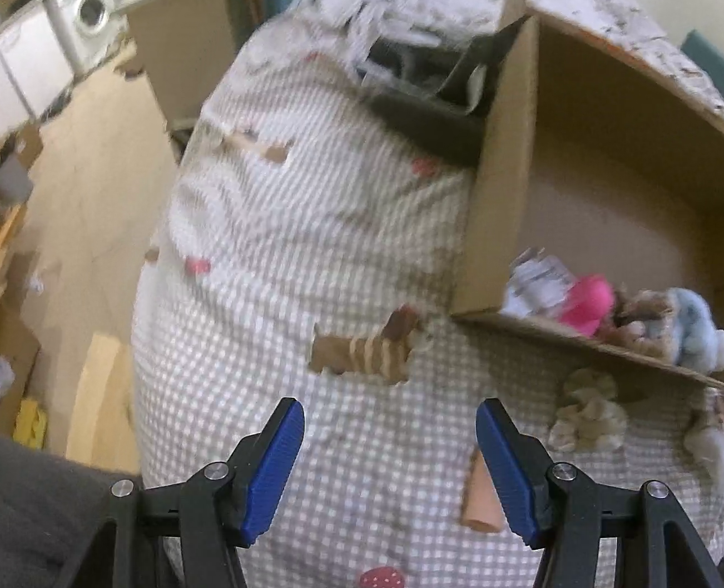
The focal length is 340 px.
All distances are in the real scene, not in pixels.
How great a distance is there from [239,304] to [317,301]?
4.9cm

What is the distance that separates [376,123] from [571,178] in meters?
0.171

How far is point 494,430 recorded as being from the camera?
89mm

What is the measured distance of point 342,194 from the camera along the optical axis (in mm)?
246

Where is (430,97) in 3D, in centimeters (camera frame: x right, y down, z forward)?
(5.4, -16.6, 24.9)

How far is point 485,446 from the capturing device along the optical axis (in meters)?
0.095

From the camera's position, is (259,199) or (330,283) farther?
(259,199)

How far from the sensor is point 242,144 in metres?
0.269

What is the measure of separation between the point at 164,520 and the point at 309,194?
226mm

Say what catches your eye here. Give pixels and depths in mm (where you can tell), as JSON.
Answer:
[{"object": "washing machine", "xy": [88, 13]}, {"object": "beige fluffy sock", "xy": [589, 416], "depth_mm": 162}]

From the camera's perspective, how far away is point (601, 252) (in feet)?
0.706

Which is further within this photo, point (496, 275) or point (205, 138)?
point (205, 138)

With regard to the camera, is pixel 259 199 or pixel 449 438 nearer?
pixel 449 438

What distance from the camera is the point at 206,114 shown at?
307mm

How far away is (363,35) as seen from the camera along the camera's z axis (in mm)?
343

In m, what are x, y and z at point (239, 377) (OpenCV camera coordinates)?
(-0.071, 0.047, 0.184)

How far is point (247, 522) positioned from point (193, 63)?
0.877 meters

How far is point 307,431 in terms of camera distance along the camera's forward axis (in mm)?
170
